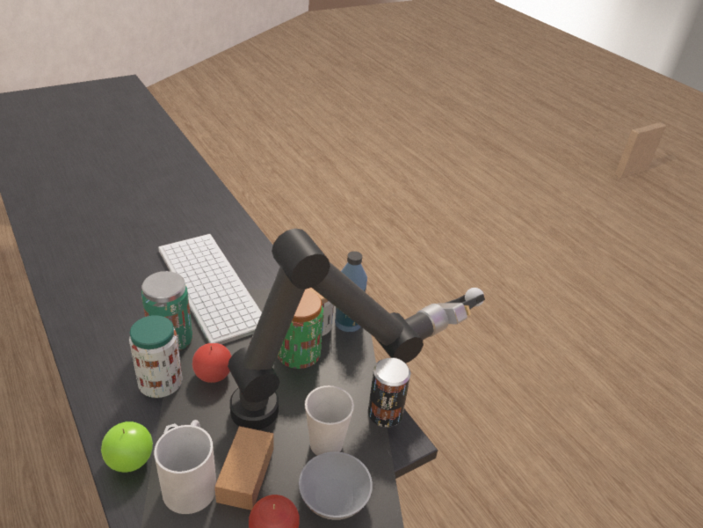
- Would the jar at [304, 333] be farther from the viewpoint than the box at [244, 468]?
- Yes
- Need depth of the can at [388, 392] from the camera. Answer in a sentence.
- The can at [388, 392] lies at roughly 1110 mm from the camera.
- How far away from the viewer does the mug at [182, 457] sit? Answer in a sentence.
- The depth of the mug at [182, 457] is 1054 mm.
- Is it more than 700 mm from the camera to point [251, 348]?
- Yes
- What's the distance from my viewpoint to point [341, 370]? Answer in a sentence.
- Measured from the camera, point [341, 370] is 1275 mm away.
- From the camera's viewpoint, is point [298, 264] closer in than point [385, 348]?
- Yes
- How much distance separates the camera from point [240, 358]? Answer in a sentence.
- Along the camera's viewing axis, point [240, 358] is 1103 mm out.
